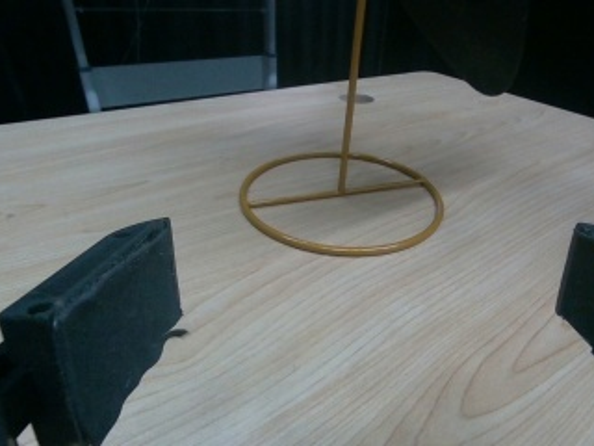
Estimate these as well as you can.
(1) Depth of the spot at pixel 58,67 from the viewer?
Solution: From the viewpoint of this photo, the spot at pixel 58,67 is 1.593 meters away.
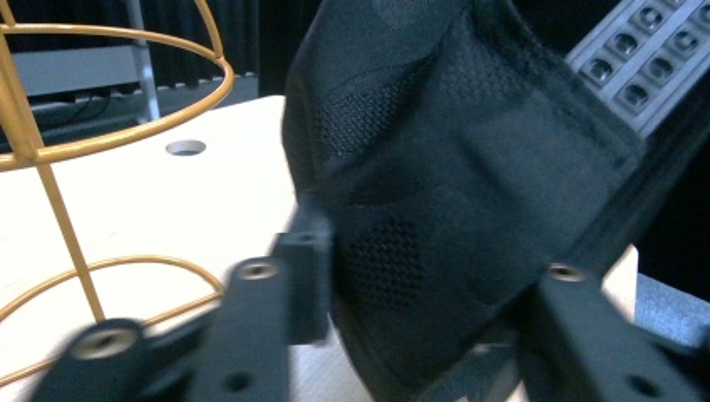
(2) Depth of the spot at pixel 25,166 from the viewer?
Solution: From the viewpoint of this photo, the spot at pixel 25,166 is 0.094 meters away.
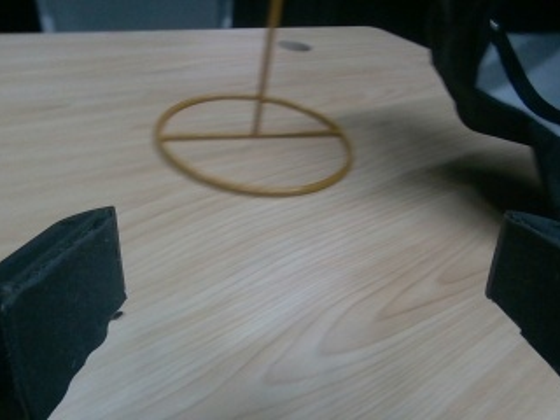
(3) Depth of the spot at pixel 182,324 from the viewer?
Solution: From the viewpoint of this photo, the spot at pixel 182,324 is 0.170 meters away.
